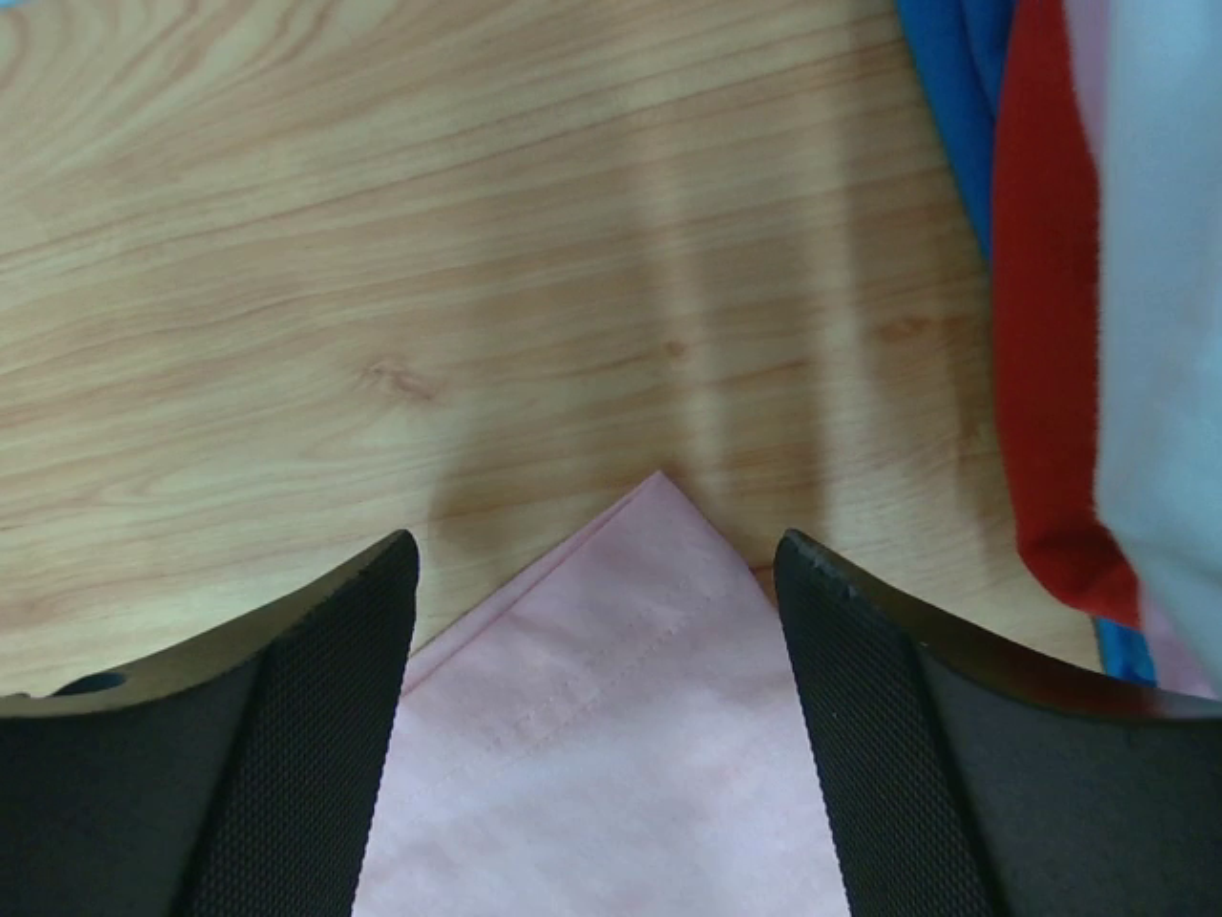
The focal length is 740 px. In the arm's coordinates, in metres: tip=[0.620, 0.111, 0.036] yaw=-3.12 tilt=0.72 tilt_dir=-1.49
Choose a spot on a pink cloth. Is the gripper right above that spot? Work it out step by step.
Pink cloth: pixel (600, 753)
Spot straight below the gripper: (600, 545)
Offset right in the picture ≈ 0.000 m
Offset up in the picture ≈ -0.048 m
Picture right, in the arm's axes = (cos(yaw), sin(yaw)) = (cos(-3.12), sin(-3.12)) = (-1.000, -0.022)
Picture up, in the arm's axes = (-sin(yaw), cos(yaw)) = (0.022, -1.000)
Move = offset right × picture right + offset up × picture up = 0.000 × (-1.000, -0.022) + (-0.048) × (0.022, -1.000) = (-0.001, 0.048) m
Target = tip + move = (0.620, 0.111) + (-0.001, 0.048) = (0.619, 0.159) m
Distance to move = √((-0.001)² + 0.048²) = 0.048 m
Lined up (within 0.02 m)? 0.048 ≥ 0.02, so no
